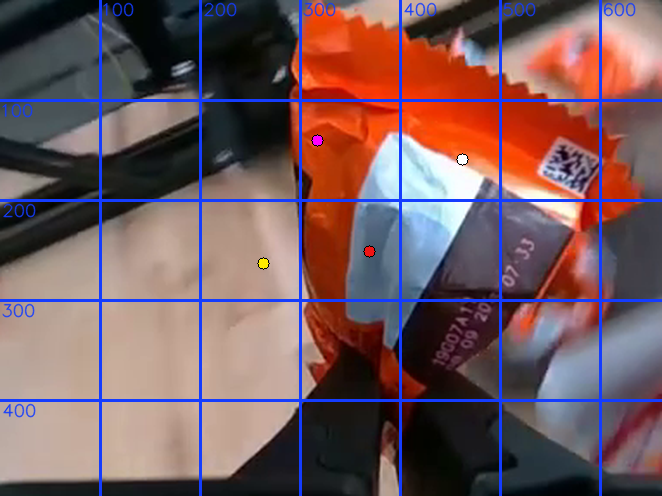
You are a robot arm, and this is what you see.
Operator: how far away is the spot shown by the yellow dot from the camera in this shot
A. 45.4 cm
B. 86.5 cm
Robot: A
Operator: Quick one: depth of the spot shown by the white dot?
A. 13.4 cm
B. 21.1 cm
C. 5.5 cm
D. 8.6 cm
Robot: D
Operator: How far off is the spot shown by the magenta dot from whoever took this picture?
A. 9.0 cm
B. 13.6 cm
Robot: A
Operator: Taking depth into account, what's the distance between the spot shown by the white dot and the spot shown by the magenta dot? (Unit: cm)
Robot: 2.3 cm
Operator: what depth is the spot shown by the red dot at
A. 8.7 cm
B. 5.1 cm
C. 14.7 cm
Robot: A
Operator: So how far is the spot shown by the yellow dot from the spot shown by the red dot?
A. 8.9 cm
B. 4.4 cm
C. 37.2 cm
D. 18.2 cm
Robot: C
